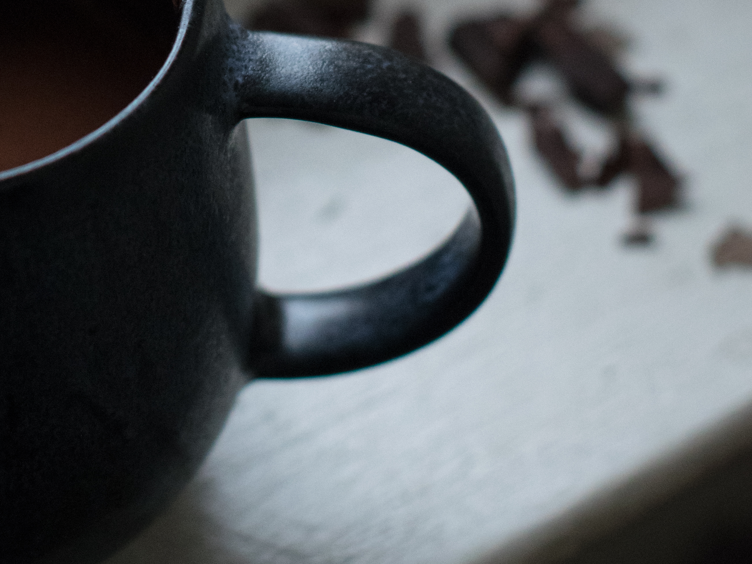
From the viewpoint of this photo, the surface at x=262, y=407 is 47 centimetres away.
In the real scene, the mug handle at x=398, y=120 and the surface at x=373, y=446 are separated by 11 centimetres, point to point.
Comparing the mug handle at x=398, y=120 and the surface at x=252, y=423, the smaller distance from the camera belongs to the mug handle at x=398, y=120.
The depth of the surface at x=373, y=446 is 47 centimetres.
